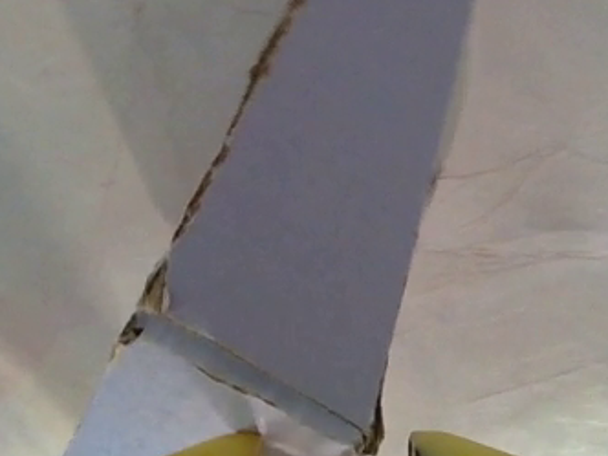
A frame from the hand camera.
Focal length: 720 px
[request] dist the spot at pixel <220, 11> to the spot at pixel <114, 423> (cm)? Tell me briefly.
[reply] Roughly 14.9 centimetres in a straight line.
[request] Which is the closer of the two, the spot at pixel <37, 229> or the spot at pixel <528, 44>? Tell me briefly.
[reply] The spot at pixel <528, 44> is closest.
[request] Range to the spot at pixel <220, 11> (cm)? Tell me briefly.
[reply] Around 22.2 centimetres.
[request] Depth check: is the spot at pixel <108, 332> in front of the spot at pixel <114, 423> from the camera's point of view? Yes or no?
[reply] No.
[request] At what distance from the camera does the spot at pixel <385, 264> appear (cm)? Tell me briefly.
[reply] Maybe 10.0 centimetres.
